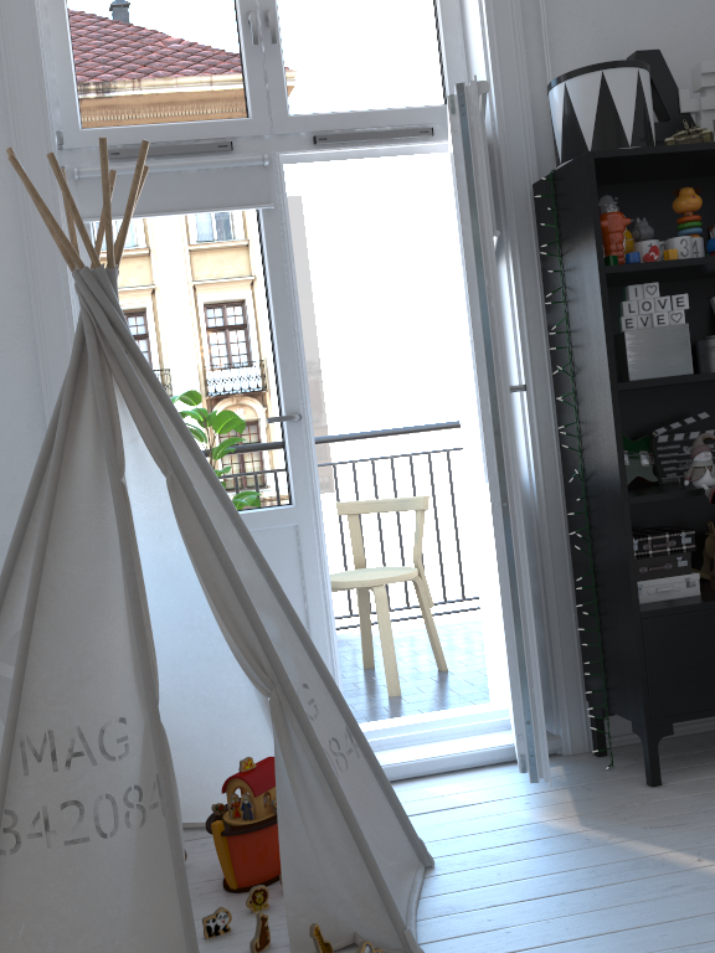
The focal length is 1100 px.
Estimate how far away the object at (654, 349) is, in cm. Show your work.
Edge pixels: (615, 356), (691, 347)
True size ≈ 20.9 cm
Size in the image = √((691 − 615)² + (356 − 347)²) = 77 px
Depth = focal length × true size / size in the image = 1100 × 20.9 / 77 = 298.6 cm
